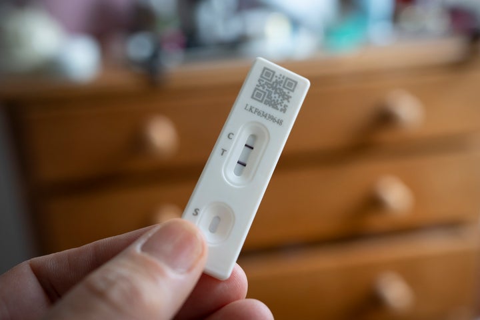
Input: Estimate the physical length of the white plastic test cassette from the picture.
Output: Maybe 67 millimeters.
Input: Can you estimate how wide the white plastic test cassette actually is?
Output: I'd estimate 19 millimeters.
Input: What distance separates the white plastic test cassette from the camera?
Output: Around 235 millimeters.
